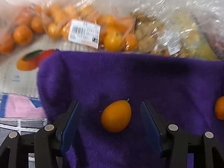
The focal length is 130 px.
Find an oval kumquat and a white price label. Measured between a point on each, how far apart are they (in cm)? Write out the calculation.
Oval kumquat: pixel (116, 116), depth ≈ 13.4 cm
White price label: pixel (85, 33), depth ≈ 19.8 cm
Difference in the image plane ≈ 11.6 cm
Depth difference = 19.8 - 13.4 = 6.4 cm
Total distance = √(difference in the image plane² + depth difference²) = √(11.6² + 6.4²) = 13.2 cm
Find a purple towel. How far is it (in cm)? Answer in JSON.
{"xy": [134, 79], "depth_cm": 18.6}
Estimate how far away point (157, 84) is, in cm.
19.2
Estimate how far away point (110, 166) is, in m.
0.123
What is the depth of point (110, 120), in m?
0.132
